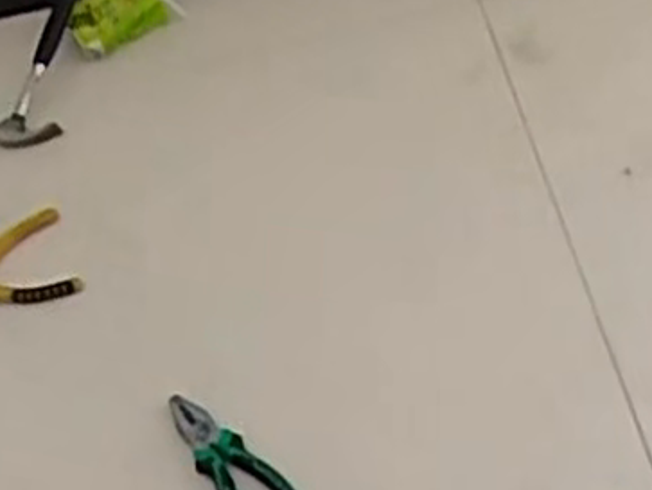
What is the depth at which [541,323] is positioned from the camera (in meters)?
1.14

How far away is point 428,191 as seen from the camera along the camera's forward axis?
119.3cm

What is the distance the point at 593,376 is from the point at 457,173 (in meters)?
0.24

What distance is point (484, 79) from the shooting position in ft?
4.08

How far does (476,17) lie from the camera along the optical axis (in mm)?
1293

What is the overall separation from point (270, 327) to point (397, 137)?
0.768 feet

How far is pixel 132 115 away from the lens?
129.5 cm

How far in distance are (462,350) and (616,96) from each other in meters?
0.33

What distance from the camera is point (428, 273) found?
45.79 inches

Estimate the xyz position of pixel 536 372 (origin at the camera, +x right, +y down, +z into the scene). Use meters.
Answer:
(0.192, 0.116, 1.100)

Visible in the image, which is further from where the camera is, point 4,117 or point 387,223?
point 4,117

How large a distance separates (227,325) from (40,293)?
0.19 metres

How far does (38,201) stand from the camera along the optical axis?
1294 millimetres

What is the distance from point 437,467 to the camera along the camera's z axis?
3.508ft

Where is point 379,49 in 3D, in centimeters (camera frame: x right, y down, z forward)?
(5.7, -20.8, 128.7)

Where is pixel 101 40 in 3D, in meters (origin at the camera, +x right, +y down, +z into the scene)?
(-0.247, -0.226, 1.361)

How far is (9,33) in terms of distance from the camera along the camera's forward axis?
133.7cm

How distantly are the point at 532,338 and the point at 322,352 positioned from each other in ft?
0.64

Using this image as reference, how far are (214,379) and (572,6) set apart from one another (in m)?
0.57

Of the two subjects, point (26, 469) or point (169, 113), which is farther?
point (169, 113)
